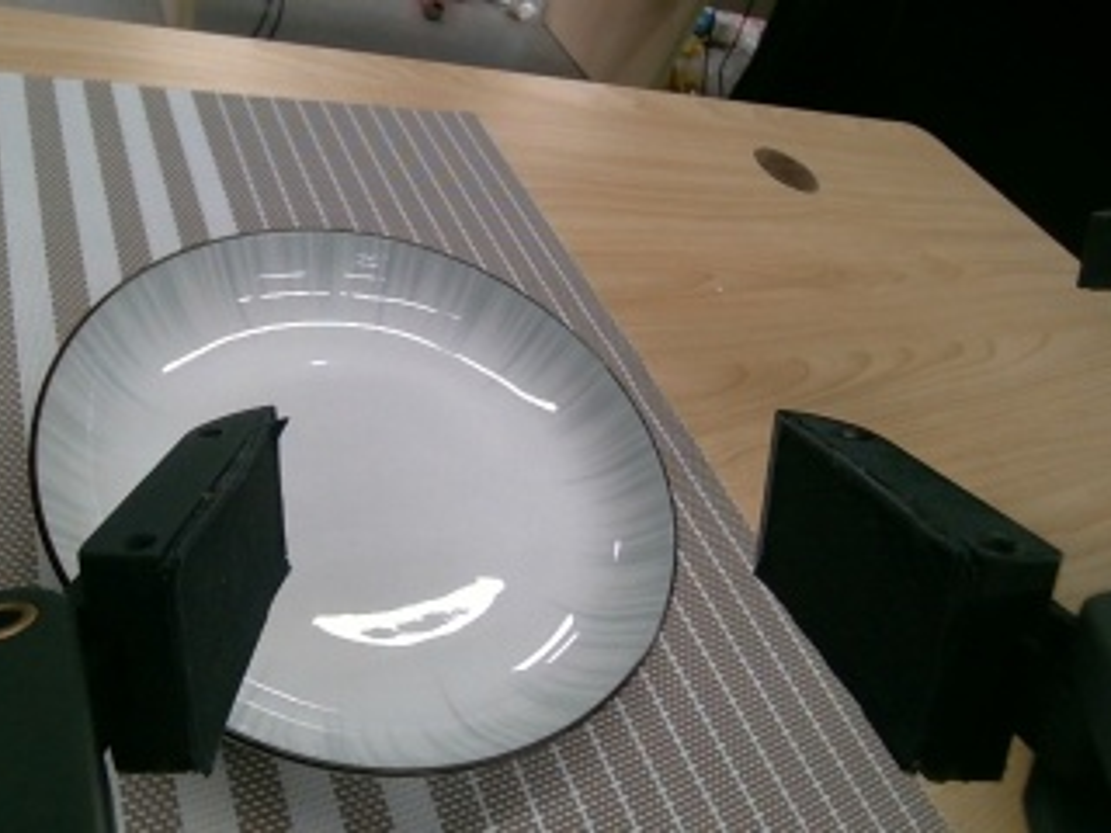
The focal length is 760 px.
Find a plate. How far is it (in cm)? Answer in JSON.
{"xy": [466, 616], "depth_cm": 21.6}
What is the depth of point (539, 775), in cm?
19.7
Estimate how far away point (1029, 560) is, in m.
0.066
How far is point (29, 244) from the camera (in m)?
0.254
